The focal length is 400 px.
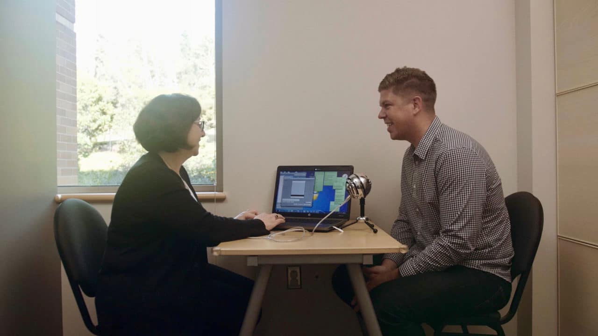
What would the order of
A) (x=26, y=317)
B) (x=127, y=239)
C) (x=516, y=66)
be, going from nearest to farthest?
(x=127, y=239) < (x=26, y=317) < (x=516, y=66)

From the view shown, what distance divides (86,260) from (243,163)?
0.97 metres

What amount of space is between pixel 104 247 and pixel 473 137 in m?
1.98

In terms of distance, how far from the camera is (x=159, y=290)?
1.47 meters

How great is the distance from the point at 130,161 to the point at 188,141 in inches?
39.4

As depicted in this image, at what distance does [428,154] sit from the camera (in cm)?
173

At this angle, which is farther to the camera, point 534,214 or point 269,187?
point 269,187

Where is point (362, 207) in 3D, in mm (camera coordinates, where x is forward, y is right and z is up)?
(1970, 308, -192)

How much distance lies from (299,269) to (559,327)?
1364 mm

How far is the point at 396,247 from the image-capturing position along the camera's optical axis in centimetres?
146

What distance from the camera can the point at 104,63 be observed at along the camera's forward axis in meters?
2.46

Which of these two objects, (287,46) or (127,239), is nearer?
(127,239)

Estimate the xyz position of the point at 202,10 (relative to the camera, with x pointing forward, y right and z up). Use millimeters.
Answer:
(2457, -583, 951)

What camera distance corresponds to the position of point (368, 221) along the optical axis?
201cm

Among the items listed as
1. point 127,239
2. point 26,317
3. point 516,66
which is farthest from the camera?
point 516,66

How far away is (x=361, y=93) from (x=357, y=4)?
503 mm

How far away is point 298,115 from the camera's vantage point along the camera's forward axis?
91.0 inches

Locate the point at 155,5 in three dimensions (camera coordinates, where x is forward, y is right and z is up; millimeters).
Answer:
(2492, -881, 999)

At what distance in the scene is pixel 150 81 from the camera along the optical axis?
2447 mm

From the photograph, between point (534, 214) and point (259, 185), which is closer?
point (534, 214)

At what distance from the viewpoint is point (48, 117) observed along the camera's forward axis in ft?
7.08

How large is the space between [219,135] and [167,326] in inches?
47.3

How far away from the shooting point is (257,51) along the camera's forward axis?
2.31 metres
